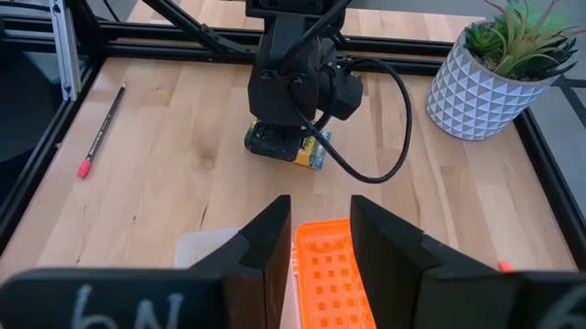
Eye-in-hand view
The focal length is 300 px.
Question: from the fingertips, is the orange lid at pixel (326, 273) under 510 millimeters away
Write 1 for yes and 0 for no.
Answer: 1

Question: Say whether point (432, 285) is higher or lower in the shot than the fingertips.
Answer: lower

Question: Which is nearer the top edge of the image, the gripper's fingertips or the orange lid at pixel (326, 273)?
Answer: the gripper's fingertips

